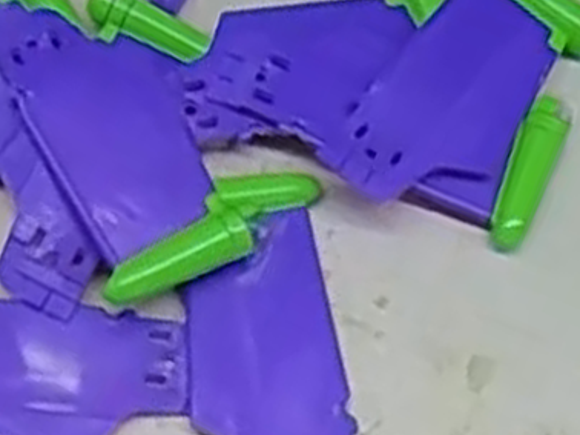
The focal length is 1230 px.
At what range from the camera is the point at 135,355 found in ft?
0.99

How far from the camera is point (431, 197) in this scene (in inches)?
12.57

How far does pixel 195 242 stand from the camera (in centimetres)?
30.0

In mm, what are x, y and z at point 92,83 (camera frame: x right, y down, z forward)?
(-52, -35, 322)

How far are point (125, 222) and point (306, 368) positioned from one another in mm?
58

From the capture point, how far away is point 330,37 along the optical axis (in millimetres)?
335

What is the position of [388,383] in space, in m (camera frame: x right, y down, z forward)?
(0.024, 0.041, 0.307)

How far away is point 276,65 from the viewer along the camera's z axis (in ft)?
1.08

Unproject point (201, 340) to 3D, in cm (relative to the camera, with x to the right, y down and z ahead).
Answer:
(-2.2, 3.0, 30.3)

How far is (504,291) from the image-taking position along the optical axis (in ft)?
1.05

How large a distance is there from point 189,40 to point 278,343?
88mm

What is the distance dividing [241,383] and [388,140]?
0.07m

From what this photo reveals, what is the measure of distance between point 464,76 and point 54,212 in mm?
115

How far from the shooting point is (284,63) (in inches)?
12.93

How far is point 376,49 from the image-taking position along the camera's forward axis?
0.33 meters

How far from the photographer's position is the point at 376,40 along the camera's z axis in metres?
0.33

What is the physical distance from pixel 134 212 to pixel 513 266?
9.9 cm

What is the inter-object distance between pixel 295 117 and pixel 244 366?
6.7 centimetres
